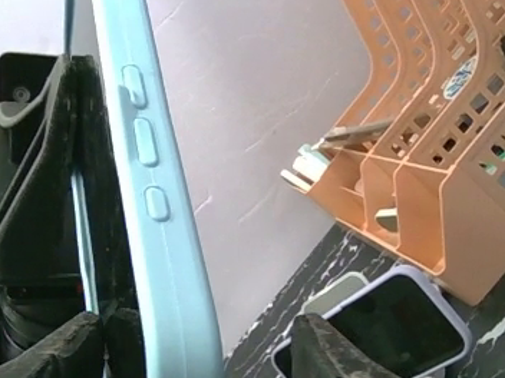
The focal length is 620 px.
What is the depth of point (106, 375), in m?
0.139
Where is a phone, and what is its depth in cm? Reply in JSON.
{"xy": [398, 320], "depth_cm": 43.0}
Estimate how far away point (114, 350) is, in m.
0.133
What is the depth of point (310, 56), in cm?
79.6
